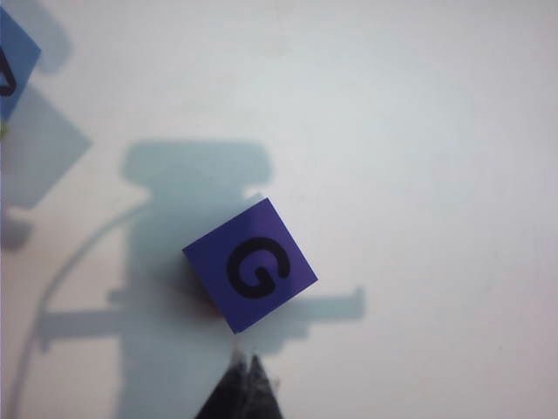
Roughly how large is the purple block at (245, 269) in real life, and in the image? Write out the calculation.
Real size ≈ 5.0 cm
Edges: (209, 292), (293, 239)
Size in pixels = sqrt((293 - 209)^2 + (292 - 239)^2) = 99 px
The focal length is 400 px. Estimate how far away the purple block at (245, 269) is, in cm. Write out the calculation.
Distance from the camera = focal length * real size / size in pixels = 400 * 5.0 / 99 = 20.2 cm
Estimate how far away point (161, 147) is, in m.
0.244
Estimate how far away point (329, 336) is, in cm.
25.6
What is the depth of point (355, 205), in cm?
26.5
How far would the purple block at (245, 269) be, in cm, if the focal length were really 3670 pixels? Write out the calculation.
Distance from the camera = focal length * real size / size in pixels = 3670 * 5.0 / 99 = 185.4 cm
